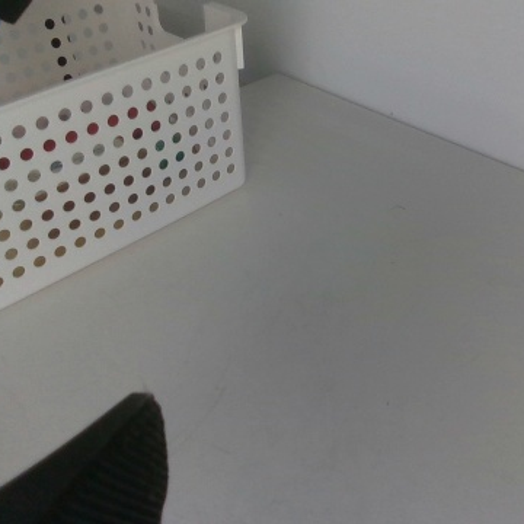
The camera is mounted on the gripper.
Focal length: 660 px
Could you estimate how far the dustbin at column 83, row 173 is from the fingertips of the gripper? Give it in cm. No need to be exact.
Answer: 39 cm
